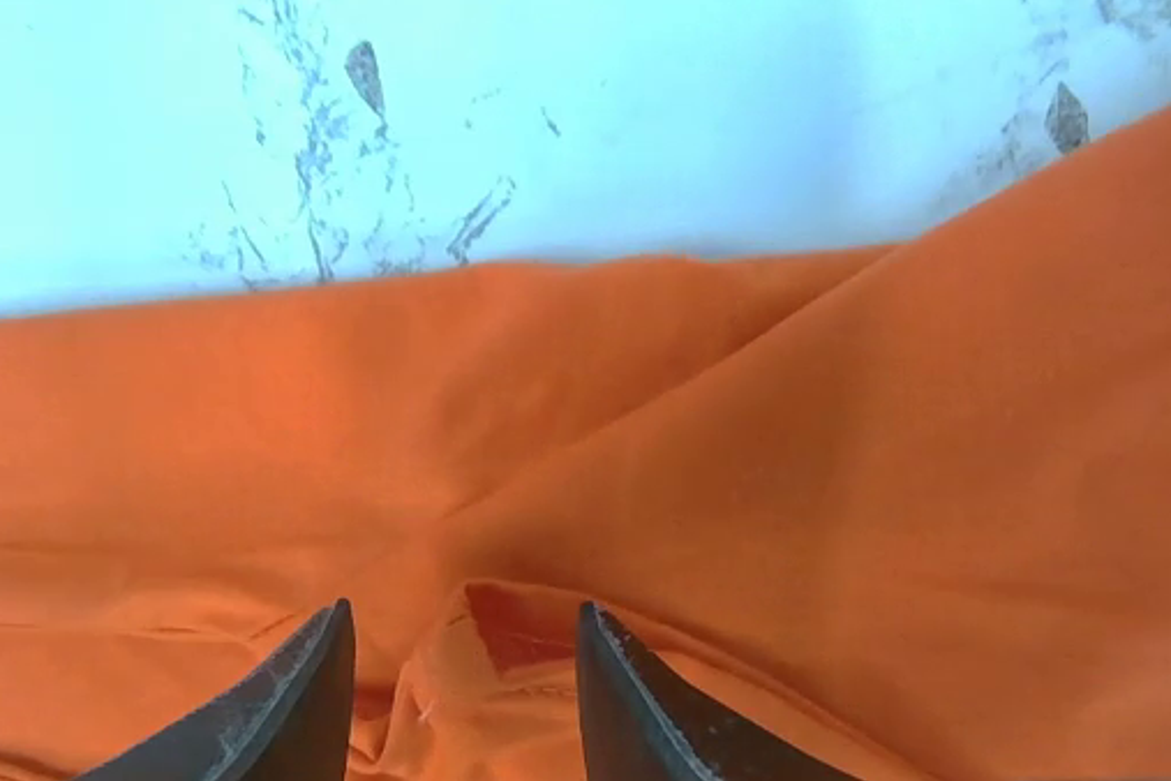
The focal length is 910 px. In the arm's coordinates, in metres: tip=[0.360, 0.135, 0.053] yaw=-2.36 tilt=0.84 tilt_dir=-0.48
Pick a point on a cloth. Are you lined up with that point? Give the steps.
Cloth: pixel (490, 668)
Spot straight below the gripper: (493, 612)
Error right in the picture ≈ 0.001 m
Error up in the picture ≈ -0.008 m
Picture right, in the arm's axes = (cos(yaw), sin(yaw)) = (cos(-2.36), sin(-2.36)) = (-0.710, -0.704)
Picture up, in the arm's axes = (-sin(yaw), cos(yaw)) = (0.704, -0.710)
Move = error right · picture right + error up · picture up = 0.001 · (-0.710, -0.704) + (-0.008) · (0.704, -0.710) = (-0.006, 0.005) m
Target = tip + move = (0.360, 0.135) + (-0.006, 0.005) = (0.354, 0.140) m
Distance to move = √((-0.006)² + 0.005²) = 0.008 m
Lined up (within 0.02 m)? 0.008 < 0.02, so yes
